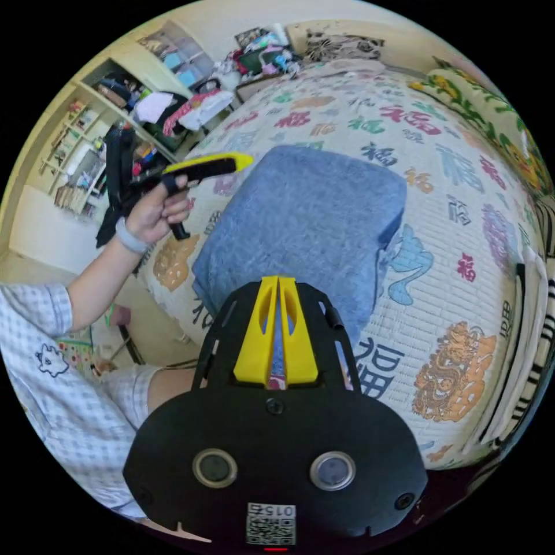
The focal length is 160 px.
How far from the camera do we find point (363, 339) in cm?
18.0

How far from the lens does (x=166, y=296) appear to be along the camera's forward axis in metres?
0.330

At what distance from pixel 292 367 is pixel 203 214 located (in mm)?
396

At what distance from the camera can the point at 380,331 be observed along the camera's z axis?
17.5 centimetres

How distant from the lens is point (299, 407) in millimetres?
44

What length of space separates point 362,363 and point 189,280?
1.121 ft

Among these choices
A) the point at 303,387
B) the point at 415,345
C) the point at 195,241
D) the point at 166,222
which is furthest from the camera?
the point at 195,241

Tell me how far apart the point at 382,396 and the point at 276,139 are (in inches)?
22.67

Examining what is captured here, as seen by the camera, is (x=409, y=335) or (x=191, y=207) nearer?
(x=409, y=335)

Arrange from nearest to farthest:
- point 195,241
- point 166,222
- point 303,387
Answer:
point 303,387
point 166,222
point 195,241

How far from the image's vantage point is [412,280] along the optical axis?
172mm

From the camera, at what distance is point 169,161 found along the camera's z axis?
1.258 m

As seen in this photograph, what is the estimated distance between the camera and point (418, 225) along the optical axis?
0.591 ft

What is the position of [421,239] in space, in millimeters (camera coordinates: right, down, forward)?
(207, -61, 176)

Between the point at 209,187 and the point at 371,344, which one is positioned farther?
the point at 209,187

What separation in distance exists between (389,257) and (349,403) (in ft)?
0.676

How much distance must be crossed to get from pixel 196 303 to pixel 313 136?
458mm

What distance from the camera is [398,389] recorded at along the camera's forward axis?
14.7 cm

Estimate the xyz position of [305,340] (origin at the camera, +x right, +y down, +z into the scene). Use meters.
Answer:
(0.013, 0.028, 0.072)

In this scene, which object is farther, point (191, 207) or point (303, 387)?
point (191, 207)

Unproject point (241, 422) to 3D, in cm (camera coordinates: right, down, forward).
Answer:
(-1.2, 4.4, 3.9)

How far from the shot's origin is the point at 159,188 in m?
0.163

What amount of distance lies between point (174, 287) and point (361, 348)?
37.6 centimetres
